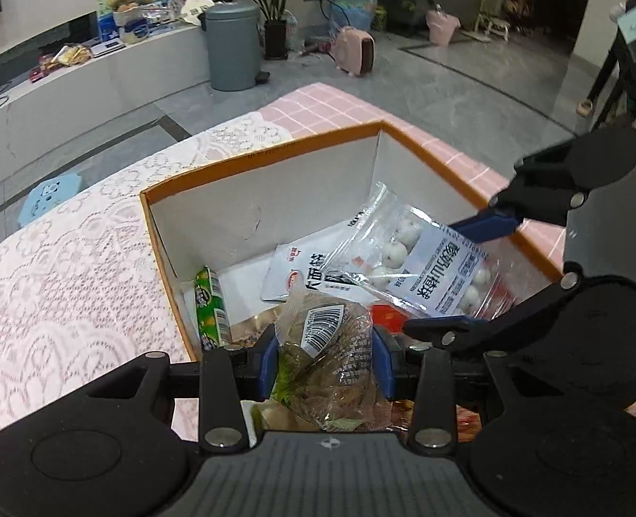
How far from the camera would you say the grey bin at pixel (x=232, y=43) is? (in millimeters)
around 1267 mm

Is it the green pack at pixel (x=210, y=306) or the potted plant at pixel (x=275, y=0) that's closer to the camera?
the green pack

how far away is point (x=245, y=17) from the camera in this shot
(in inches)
around 46.8 in

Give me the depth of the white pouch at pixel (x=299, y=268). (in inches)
around 12.3 in

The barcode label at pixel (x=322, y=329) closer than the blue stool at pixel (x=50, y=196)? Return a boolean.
true

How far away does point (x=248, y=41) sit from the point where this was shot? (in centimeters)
around 128.9 cm

